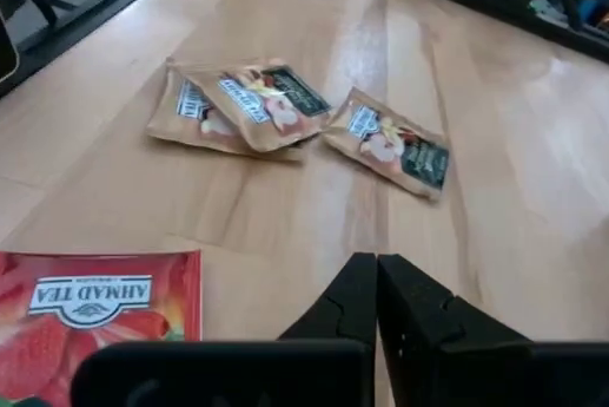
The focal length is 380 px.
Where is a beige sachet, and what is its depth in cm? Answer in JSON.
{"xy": [371, 133], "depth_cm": 23.4}
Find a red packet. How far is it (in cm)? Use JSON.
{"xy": [54, 306], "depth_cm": 11.5}
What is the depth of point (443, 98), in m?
0.30
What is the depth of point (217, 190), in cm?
17.0
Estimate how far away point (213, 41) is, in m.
0.25
